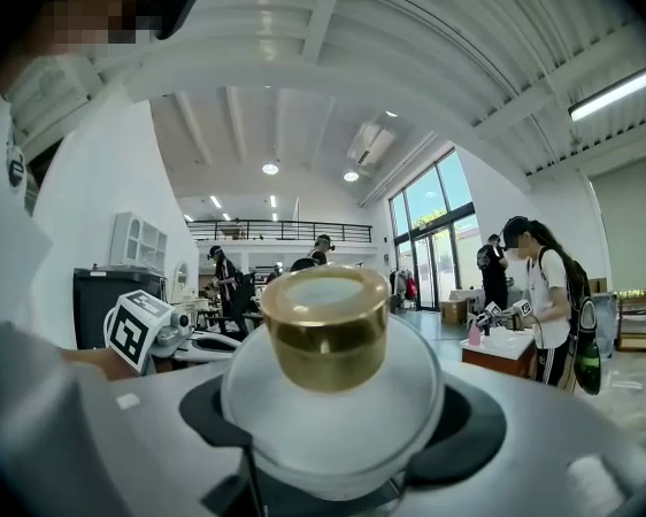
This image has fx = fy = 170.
Measure point (390, 167) to point (199, 197), straight line. Measure in m. 7.16 m
How far away from the viewer does point (199, 197) sit? Measure in m. 5.93 m
From this vantage point, how far off is point (466, 199)? Measure in m. 3.43 m
how far away is point (307, 192) from the camera in this shot
Measure in m. 6.80 m
What is the depth value of point (390, 167)? Measure in m. 5.36 m
